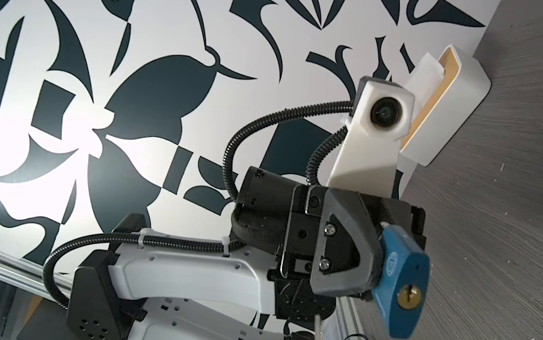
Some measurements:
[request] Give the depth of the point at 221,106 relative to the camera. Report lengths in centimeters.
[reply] That's 71.0 centimeters.
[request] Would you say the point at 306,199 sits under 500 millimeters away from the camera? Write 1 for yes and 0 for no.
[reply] 1
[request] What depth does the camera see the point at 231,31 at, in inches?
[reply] I'd estimate 27.0 inches.
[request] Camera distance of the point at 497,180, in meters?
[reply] I'd say 0.384 meters.
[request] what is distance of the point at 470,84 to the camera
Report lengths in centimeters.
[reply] Around 48.7 centimeters.
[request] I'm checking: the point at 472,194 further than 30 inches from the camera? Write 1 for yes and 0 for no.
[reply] 0
